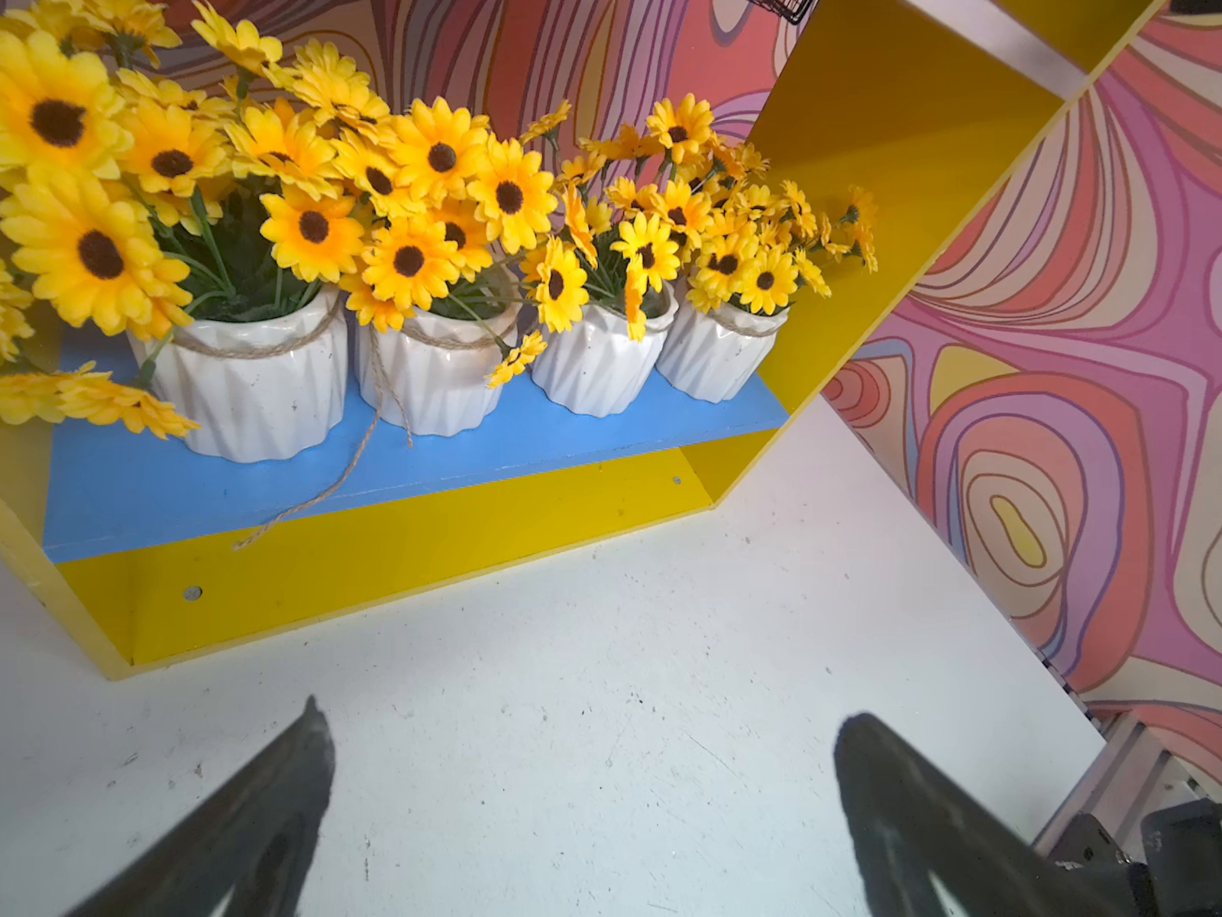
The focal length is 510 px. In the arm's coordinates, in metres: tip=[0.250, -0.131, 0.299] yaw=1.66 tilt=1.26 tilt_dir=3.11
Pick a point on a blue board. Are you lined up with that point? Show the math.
Blue board: at (179, 483)
Spot straight below the gripper: (403, 900)
Offset right in the picture ≈ -0.151 m
Offset up in the picture ≈ 0.130 m
Picture right, in the arm's axes = (cos(yaw), sin(yaw)) = (cos(1.66), sin(1.66)) = (-0.089, 0.996)
Picture up, in the arm's axes = (-sin(yaw), cos(yaw)) = (-0.996, -0.089)
Move = offset right × picture right + offset up × picture up = -0.151 × (-0.089, 0.996) + 0.130 × (-0.996, -0.089) = (-0.116, -0.162) m
New position = tip + move = (0.250, -0.131) + (-0.116, -0.162) = (0.134, -0.293) m
Length of the move = √((-0.116)² + (-0.162)²) = 0.199 m
Lined up (within 0.02 m)? 0.199 ≥ 0.02, so no
